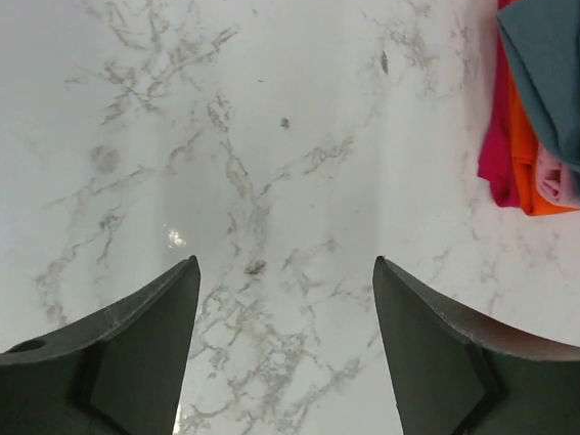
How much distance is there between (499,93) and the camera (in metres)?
0.285

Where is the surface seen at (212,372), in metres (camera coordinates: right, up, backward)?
(-0.043, -0.086, -0.222)

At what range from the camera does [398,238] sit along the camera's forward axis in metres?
0.266

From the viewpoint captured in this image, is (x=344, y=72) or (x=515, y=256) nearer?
(x=344, y=72)

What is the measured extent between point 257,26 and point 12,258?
0.550 feet

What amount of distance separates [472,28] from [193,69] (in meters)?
0.201

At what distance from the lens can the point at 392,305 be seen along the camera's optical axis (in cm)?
12.6

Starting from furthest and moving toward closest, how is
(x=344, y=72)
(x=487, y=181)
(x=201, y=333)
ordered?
(x=487, y=181)
(x=344, y=72)
(x=201, y=333)

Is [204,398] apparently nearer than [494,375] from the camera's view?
No

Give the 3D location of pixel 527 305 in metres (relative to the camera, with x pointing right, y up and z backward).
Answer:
(0.195, -0.072, -0.326)

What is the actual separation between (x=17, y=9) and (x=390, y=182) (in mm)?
215

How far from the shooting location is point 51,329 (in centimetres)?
18.8

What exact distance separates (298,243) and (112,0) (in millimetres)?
156

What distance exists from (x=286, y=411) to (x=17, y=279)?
16.4 centimetres

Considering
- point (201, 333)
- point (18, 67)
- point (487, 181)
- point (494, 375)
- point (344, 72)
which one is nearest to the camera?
point (494, 375)

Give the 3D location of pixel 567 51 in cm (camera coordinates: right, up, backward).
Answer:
(16.3, 9.7, -23.1)

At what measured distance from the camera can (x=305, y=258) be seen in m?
0.239

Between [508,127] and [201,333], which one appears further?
[508,127]

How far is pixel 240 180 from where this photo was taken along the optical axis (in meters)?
0.220

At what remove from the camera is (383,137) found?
10.04 inches

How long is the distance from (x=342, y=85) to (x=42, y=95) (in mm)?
158

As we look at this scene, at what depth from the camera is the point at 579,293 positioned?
13.88 inches

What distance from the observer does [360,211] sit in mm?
252
